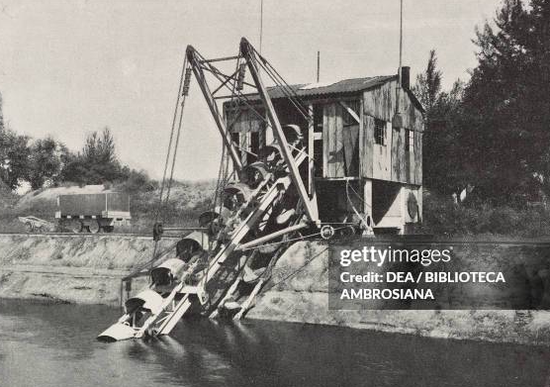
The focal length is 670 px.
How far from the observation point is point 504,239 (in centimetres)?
2503

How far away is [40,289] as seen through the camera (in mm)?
26804

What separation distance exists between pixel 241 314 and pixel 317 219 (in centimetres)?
472

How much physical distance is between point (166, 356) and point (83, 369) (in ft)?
6.94

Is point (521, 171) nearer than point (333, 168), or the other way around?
point (333, 168)

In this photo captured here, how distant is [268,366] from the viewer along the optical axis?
48.8 ft

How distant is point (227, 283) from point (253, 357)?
301 inches

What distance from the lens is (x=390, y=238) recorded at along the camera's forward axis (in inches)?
976

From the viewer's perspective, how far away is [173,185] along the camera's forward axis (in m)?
55.8

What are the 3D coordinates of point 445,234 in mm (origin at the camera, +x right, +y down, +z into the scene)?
(7637, 1815, 29821)

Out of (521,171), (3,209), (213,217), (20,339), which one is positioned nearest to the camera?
(20,339)

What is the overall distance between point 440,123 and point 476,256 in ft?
69.5

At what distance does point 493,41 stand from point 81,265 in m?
23.5

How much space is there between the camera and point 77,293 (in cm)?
2588

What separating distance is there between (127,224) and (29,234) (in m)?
6.28

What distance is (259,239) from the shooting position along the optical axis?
2269 centimetres

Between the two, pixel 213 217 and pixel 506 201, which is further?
pixel 506 201

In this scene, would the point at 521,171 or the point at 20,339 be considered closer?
the point at 20,339

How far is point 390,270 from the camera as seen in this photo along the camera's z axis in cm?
2123

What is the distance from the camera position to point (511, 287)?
1867 cm

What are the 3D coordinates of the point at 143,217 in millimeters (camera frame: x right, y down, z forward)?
(-9094, 1647, 46221)

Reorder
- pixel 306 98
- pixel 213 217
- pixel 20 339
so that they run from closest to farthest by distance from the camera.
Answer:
pixel 20 339, pixel 213 217, pixel 306 98

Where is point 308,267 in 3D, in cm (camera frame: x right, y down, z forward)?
(112, 251, 2249)
